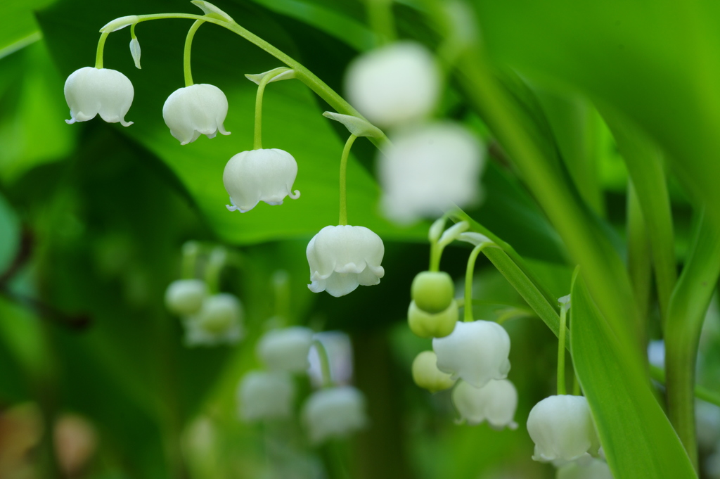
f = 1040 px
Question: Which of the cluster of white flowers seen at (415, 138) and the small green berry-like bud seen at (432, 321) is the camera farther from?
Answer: small green berry-like bud

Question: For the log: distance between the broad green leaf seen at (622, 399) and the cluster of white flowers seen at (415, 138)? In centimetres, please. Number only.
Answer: 5.3

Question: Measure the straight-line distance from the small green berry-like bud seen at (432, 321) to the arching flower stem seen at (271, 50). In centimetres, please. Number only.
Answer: 3.7

